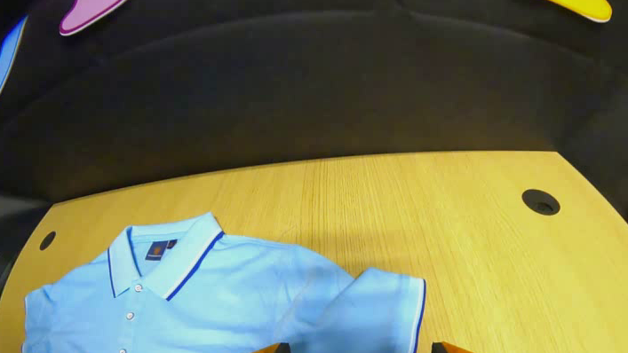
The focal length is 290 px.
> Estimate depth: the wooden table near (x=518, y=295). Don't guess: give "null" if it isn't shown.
175 mm
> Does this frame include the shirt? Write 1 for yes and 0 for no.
1
